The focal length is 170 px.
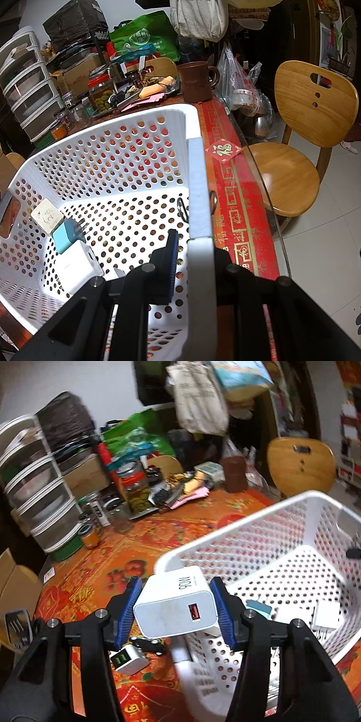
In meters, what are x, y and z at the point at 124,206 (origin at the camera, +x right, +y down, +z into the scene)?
(-0.082, 0.038, 0.239)

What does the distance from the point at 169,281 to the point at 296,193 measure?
0.717 meters

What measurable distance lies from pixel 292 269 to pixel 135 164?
3.133 feet

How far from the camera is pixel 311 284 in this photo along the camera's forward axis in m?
0.592

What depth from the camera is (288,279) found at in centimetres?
5.8

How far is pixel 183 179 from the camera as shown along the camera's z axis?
0.228 m

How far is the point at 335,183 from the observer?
0.942 metres

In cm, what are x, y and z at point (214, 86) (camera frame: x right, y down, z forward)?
(10.2, -29.3, 46.6)

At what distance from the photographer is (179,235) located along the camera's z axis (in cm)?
19.6

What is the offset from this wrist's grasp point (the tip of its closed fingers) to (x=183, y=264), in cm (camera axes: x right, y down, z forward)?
(-0.5, 4.6, 4.1)

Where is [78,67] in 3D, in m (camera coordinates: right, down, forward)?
(-0.621, -0.685, 0.726)

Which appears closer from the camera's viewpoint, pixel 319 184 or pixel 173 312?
pixel 173 312

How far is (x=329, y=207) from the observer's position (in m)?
0.846

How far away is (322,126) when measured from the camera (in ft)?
1.681

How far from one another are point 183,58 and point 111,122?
0.988m

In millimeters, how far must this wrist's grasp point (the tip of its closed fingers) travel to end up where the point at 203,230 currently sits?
63

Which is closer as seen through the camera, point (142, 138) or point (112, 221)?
point (142, 138)

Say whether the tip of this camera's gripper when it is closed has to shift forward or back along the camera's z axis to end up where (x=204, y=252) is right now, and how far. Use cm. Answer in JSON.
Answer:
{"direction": "back", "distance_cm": 6.4}

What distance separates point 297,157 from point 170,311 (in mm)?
873

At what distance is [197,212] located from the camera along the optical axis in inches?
2.95

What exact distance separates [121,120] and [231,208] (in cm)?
17.5

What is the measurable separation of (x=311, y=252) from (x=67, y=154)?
3.754 feet

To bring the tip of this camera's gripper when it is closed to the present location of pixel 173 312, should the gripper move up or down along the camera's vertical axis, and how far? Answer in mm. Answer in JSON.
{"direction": "down", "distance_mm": 87}

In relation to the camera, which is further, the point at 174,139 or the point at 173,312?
the point at 174,139

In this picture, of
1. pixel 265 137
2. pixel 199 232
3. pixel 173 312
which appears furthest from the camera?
pixel 265 137

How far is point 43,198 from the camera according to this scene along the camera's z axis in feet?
0.801

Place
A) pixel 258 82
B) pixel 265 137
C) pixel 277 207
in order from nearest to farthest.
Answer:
pixel 277 207 → pixel 258 82 → pixel 265 137
